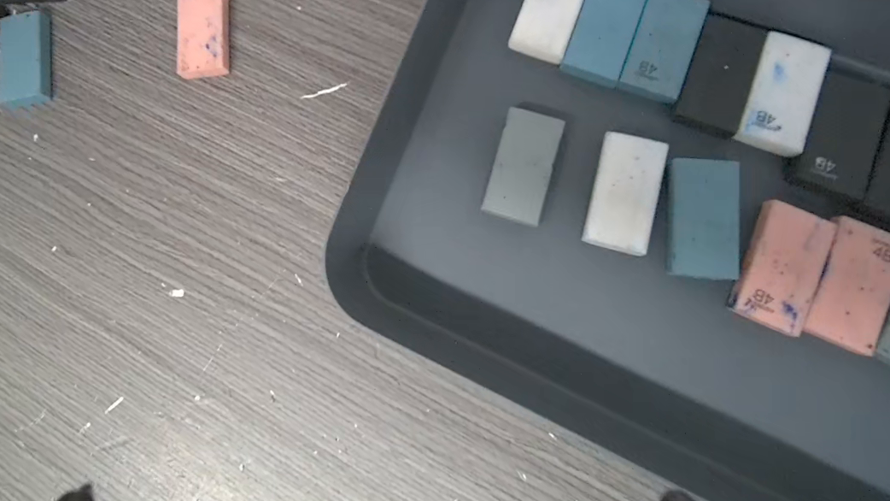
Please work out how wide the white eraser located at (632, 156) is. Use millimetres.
About 25 mm.
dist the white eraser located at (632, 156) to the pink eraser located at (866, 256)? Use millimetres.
About 91 mm.
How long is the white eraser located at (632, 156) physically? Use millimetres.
About 45 mm.
